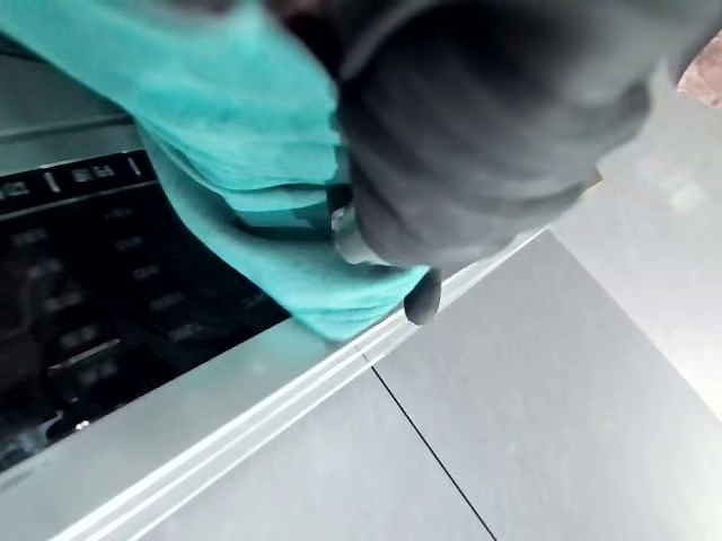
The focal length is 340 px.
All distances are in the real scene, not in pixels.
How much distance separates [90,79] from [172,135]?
0.020 metres

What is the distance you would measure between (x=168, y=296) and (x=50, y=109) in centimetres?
6.7

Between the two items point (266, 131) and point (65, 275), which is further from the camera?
point (65, 275)

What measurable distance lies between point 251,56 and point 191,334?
96mm

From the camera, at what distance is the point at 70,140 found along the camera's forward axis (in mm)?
108

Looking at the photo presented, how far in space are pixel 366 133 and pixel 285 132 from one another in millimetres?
24

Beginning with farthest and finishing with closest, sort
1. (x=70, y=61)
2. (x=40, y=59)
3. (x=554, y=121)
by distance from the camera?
(x=40, y=59) → (x=70, y=61) → (x=554, y=121)

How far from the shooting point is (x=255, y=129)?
2.93 inches

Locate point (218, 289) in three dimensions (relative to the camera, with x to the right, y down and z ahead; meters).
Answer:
(-0.060, 0.004, 0.136)

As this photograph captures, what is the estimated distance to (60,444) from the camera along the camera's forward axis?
0.261ft

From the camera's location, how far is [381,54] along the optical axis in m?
0.053

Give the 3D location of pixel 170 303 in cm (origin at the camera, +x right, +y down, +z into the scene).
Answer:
(-7.2, 0.9, 12.4)

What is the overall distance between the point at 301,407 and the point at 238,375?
0.096 ft

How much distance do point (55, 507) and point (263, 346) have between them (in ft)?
0.192

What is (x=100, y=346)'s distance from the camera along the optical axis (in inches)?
4.29

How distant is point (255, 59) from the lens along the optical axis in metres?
0.061

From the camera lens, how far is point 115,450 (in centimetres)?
8.3

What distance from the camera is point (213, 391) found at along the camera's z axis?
98 mm

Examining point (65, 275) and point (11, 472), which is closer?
point (11, 472)

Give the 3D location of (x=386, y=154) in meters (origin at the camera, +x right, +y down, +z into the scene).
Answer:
(0.003, -0.022, 0.061)

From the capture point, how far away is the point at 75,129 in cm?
10.8

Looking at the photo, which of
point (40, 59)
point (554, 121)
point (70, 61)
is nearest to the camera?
point (554, 121)

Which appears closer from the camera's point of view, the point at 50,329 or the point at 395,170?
the point at 395,170
